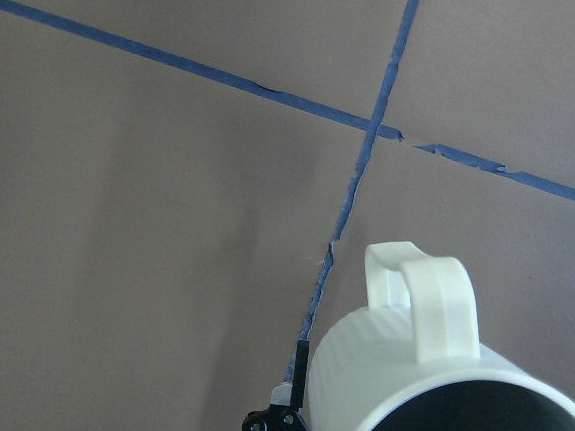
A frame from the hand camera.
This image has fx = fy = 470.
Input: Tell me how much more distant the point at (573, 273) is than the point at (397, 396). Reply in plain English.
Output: I'd say 0.273 meters.
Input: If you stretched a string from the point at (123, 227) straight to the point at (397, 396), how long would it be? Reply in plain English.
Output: Around 0.313 meters, point to point.
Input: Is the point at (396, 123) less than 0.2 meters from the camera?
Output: no
